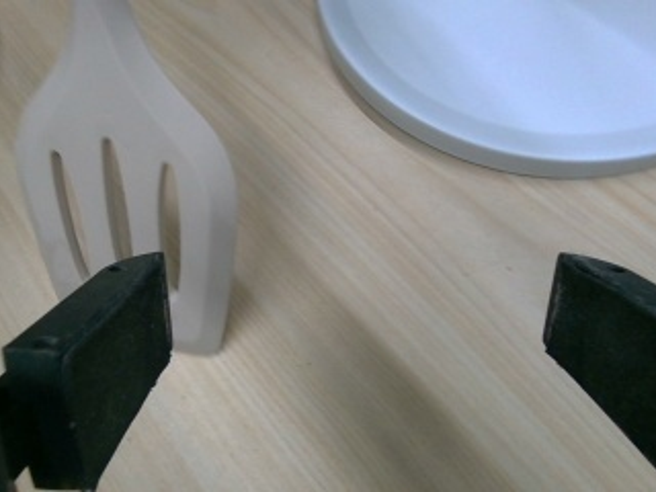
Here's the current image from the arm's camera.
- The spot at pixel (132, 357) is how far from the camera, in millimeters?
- 76 millimeters
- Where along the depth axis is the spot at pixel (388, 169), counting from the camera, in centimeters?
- 18.2 centimeters
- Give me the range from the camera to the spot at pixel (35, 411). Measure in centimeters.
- 6.0 centimeters
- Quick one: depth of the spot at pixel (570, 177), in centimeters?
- 17.3 centimeters
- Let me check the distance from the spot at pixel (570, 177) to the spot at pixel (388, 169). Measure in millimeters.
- 70 millimeters
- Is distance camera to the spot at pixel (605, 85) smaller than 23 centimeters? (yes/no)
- yes
